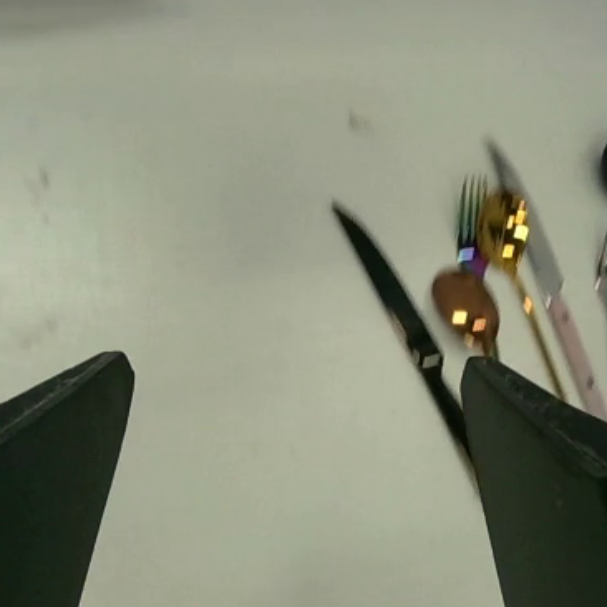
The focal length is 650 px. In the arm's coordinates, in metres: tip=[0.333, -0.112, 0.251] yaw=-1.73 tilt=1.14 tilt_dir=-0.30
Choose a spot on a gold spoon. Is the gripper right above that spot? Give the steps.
Gold spoon: at (465, 304)
Spot straight below the gripper: (193, 415)
Error right in the picture ~ 0.161 m
Error up in the picture ~ 0.070 m
Picture right, in the arm's axes = (cos(yaw), sin(yaw)) = (cos(-1.73), sin(-1.73)) = (-0.159, -0.987)
Picture up, in the arm's axes = (-sin(yaw), cos(yaw)) = (0.987, -0.159)
Move = error right * picture right + error up * picture up = 0.161 * (-0.159, -0.987) + 0.070 * (0.987, -0.159) = (0.043, -0.170) m
Goal = tip + move = (0.333, -0.112) + (0.043, -0.170) = (0.376, -0.282) m
Distance to move = sqrt(0.043**2 + (-0.170)**2) = 0.175 m
Lined up (within 0.02 m)? 0.175 >= 0.02, so no
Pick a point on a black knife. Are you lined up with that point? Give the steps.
Black knife: at (410, 325)
Spot straight below the gripper: (193, 415)
Error right in the picture ~ 0.128 m
Error up in the picture ~ 0.056 m
Picture right, in the arm's axes = (cos(yaw), sin(yaw)) = (cos(-1.73), sin(-1.73)) = (-0.159, -0.987)
Picture up, in the arm's axes = (-sin(yaw), cos(yaw)) = (0.987, -0.159)
Move = error right * picture right + error up * picture up = 0.128 * (-0.159, -0.987) + 0.056 * (0.987, -0.159) = (0.035, -0.135) m
Goal = tip + move = (0.333, -0.112) + (0.035, -0.135) = (0.368, -0.247) m
Distance to move = sqrt(0.035**2 + (-0.135)**2) = 0.139 m
Lined up (within 0.02 m)? 0.139 >= 0.02, so no
